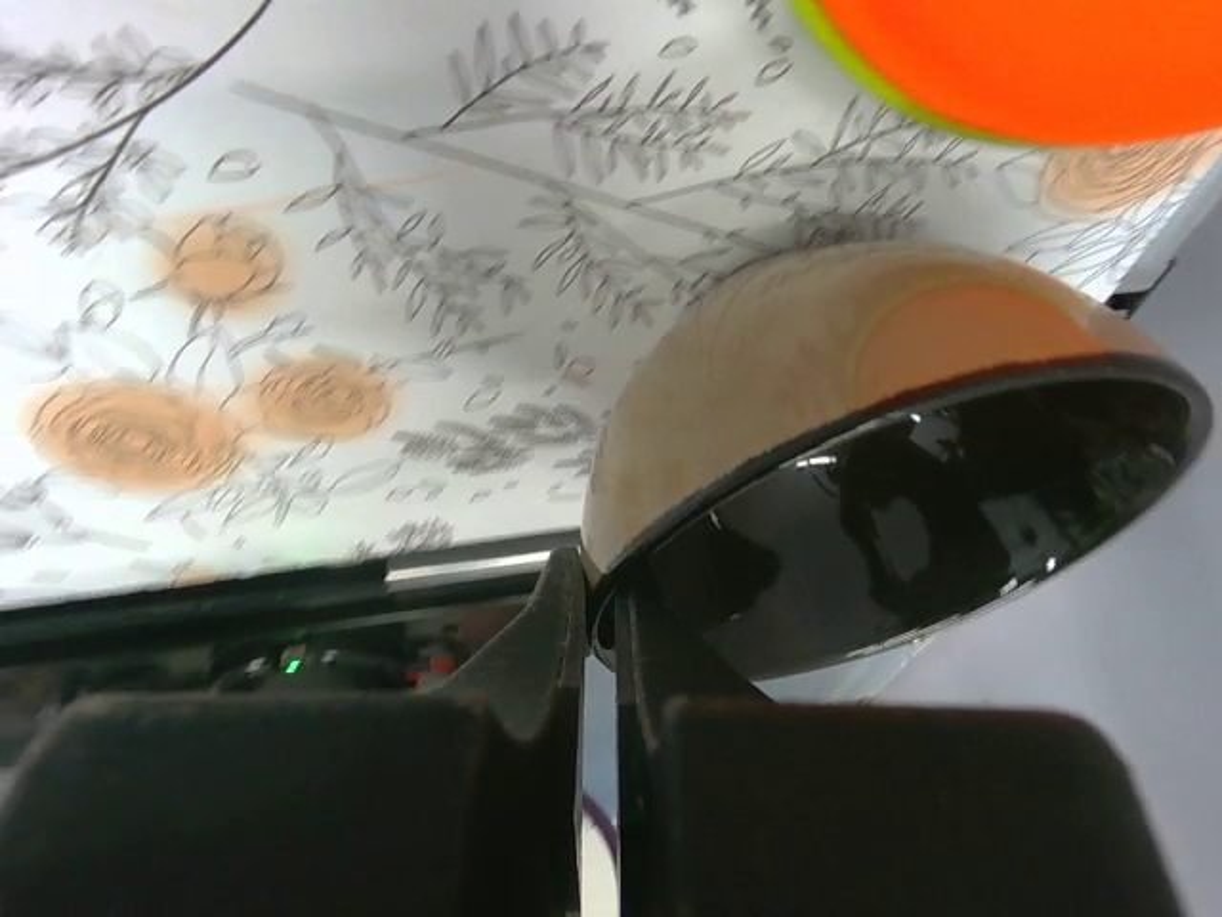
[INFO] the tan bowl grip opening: 9.0 cm
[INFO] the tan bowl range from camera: 9.4 cm
